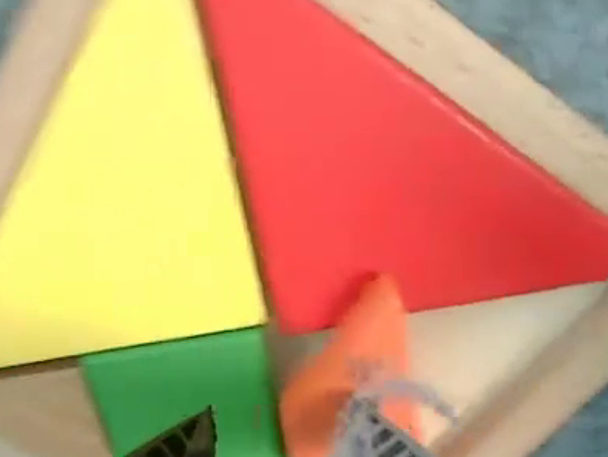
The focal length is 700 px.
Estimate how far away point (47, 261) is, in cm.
12.5
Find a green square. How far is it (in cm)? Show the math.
Location: (182, 400)
Endpoints: (102, 427), (274, 399)
Size in pixels = sqrt((274 - 102)^2 + (427 - 399)^2) = 174 px
True size ≈ 3.6 cm
Distance = focal length * true size / size in pixels = 700 * 3.6 / 174 = 14.5 cm
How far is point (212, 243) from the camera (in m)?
0.122
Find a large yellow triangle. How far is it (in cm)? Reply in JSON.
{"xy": [113, 207], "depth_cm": 12.0}
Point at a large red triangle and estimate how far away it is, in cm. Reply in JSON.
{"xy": [391, 161], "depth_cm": 11.4}
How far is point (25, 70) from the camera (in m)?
0.110
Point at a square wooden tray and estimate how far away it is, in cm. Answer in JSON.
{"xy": [607, 176], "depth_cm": 11.6}
